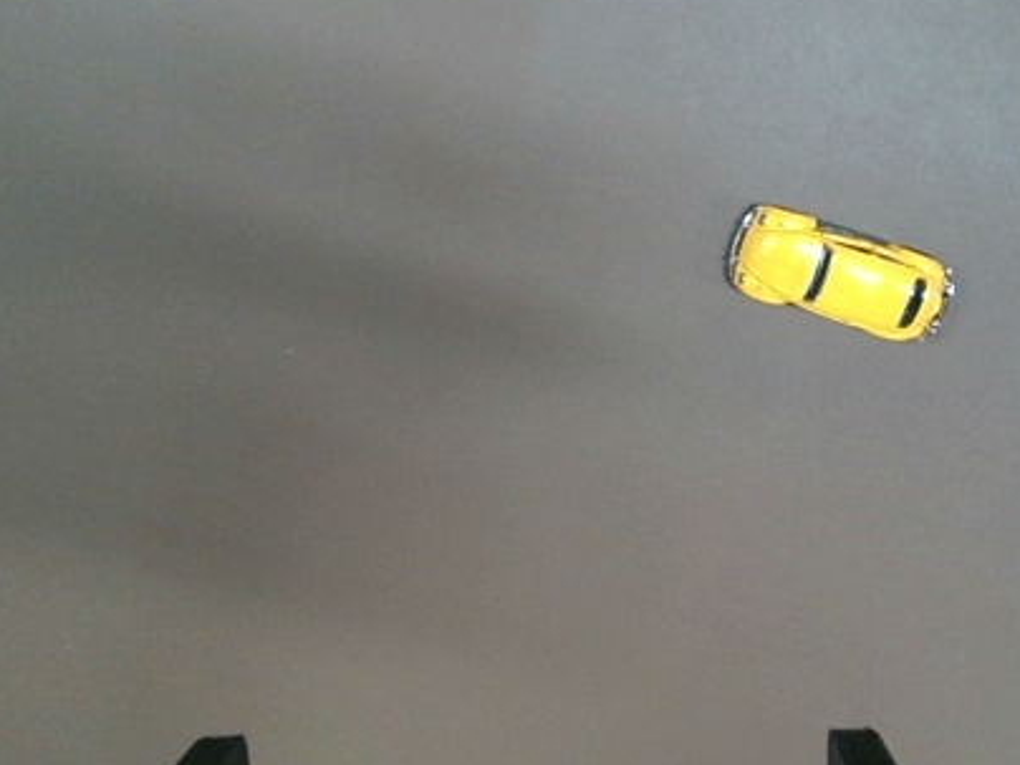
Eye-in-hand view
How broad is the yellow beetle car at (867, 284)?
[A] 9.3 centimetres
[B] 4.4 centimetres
[B] 4.4 centimetres
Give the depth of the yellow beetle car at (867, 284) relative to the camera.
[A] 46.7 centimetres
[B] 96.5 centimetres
[A] 46.7 centimetres
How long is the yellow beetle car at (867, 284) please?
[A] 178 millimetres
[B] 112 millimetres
[B] 112 millimetres
